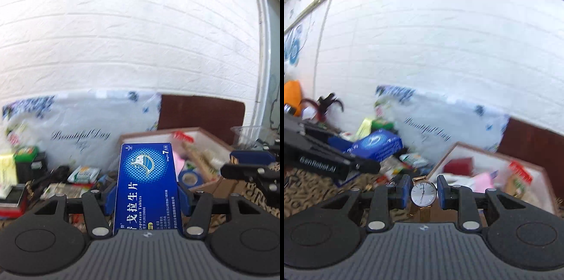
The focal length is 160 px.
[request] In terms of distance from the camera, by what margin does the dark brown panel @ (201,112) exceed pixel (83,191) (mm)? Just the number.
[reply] 203
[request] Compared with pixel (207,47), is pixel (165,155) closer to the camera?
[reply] Yes
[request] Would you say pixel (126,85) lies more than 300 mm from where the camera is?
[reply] Yes
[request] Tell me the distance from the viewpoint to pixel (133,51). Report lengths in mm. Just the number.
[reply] 429
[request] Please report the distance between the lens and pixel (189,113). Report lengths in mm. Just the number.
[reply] 547
